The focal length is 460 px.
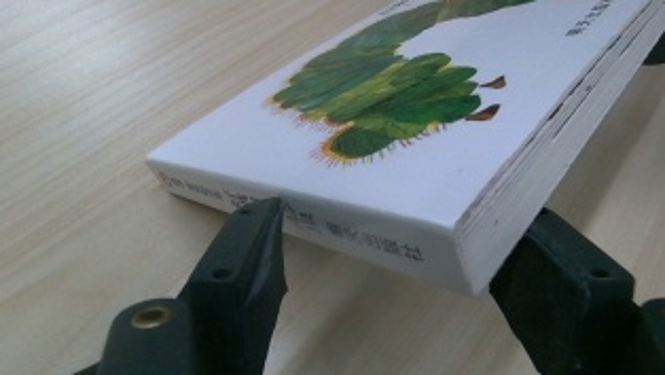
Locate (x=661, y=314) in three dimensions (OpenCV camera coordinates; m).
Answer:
(0.048, 0.018, 0.064)

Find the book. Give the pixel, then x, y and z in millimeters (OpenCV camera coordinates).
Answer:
(403, 109), at (17, -18, 108)

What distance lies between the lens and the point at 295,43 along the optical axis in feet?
0.730

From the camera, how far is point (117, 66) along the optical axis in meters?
0.205

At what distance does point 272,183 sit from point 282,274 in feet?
0.065

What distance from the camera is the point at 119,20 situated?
223 millimetres

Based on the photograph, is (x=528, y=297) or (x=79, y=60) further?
(x=79, y=60)

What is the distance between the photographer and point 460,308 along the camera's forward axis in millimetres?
149

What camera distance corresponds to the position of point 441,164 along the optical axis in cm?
8.1

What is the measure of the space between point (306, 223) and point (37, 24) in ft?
0.650

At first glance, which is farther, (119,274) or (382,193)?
(119,274)

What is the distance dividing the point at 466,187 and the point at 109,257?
125mm

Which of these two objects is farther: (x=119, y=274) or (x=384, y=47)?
(x=384, y=47)

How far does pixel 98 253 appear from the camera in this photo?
15.2 centimetres

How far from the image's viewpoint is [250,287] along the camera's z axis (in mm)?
75

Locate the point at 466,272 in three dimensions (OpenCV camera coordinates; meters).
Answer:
(0.021, 0.013, 0.072)

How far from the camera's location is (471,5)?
0.604 feet
